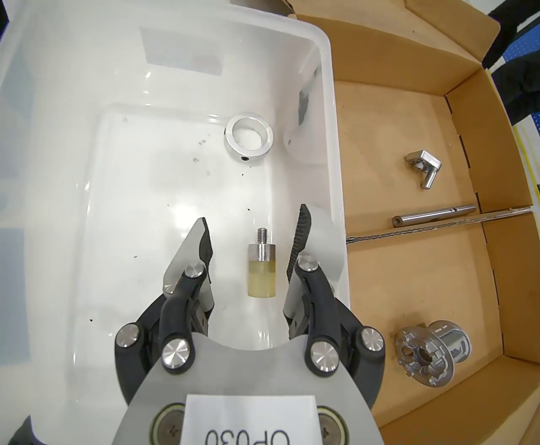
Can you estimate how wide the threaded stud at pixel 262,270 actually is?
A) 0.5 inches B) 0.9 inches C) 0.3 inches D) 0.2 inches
B) 0.9 inches
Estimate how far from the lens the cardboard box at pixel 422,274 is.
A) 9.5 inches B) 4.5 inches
A) 9.5 inches
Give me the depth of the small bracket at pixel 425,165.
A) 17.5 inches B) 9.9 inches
B) 9.9 inches
